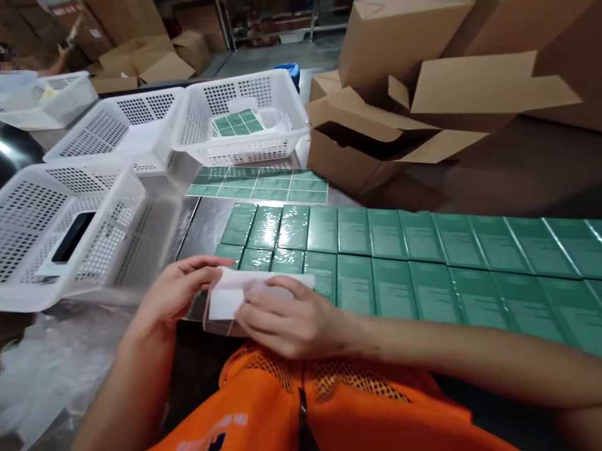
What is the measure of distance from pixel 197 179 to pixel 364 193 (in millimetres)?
405

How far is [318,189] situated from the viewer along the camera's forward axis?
471 mm

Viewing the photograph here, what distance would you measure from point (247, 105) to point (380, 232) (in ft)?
2.160

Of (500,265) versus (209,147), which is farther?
(209,147)

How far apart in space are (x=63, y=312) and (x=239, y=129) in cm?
102.4

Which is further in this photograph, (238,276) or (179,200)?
(179,200)

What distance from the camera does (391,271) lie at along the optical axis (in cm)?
34.6

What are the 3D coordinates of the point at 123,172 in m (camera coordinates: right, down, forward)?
(-0.364, -0.146, 0.331)

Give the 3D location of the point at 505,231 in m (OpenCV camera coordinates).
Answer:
(0.315, 0.011, 0.409)

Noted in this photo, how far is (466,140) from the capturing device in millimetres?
353

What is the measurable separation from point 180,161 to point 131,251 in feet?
1.268

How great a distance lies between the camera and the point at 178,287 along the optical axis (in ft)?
0.631

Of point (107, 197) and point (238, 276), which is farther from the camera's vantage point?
point (107, 197)

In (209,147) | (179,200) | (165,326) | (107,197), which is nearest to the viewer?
(165,326)

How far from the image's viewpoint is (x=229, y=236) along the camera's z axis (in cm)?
35.5

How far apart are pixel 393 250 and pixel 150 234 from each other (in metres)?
0.528

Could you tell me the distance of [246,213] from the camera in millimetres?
385

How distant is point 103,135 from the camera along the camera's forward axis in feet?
1.632

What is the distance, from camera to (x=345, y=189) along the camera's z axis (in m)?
0.463

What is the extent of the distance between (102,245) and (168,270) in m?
0.236

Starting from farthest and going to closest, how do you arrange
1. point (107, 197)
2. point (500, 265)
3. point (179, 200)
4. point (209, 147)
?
point (179, 200), point (209, 147), point (500, 265), point (107, 197)

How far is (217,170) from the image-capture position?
0.487 metres

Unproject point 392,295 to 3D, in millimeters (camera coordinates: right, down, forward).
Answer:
(123, 131, 326)
